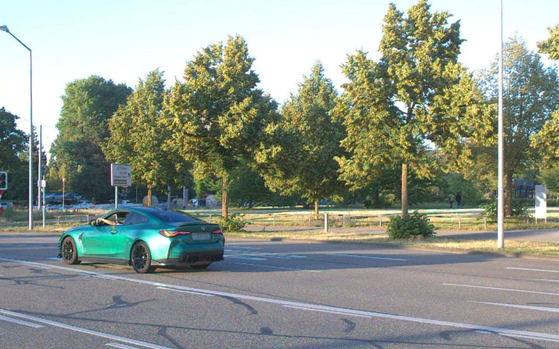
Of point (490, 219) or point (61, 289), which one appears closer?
point (61, 289)

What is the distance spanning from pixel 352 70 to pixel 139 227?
1313cm

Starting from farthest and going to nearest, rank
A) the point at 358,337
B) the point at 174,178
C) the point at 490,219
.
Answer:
the point at 174,178 > the point at 490,219 > the point at 358,337

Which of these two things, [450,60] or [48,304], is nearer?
[48,304]

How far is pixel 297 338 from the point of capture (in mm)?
7536

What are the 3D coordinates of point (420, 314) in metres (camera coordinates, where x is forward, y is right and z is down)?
(9.32, 1.98, 1.87)

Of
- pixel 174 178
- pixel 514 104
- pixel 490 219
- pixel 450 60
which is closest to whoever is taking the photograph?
pixel 450 60

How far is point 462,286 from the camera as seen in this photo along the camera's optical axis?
1253cm

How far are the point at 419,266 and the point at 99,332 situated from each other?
1070 centimetres

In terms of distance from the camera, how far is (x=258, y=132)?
32778mm

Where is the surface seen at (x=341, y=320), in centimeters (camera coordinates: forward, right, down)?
(869, 80, 183)

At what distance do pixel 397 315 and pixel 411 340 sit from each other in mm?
1650

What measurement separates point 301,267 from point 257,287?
421cm

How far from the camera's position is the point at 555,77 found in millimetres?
31895

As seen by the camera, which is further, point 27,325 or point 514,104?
point 514,104

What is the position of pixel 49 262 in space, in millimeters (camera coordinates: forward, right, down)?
(16977, -5884, 2136)

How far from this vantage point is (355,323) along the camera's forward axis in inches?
334

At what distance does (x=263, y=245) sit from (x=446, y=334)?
53.9 feet

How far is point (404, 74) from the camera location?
24.7 meters

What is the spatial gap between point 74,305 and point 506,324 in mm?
6071

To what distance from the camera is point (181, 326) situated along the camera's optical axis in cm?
827

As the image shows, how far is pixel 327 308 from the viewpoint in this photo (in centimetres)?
971

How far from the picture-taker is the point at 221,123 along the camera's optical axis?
3161 centimetres
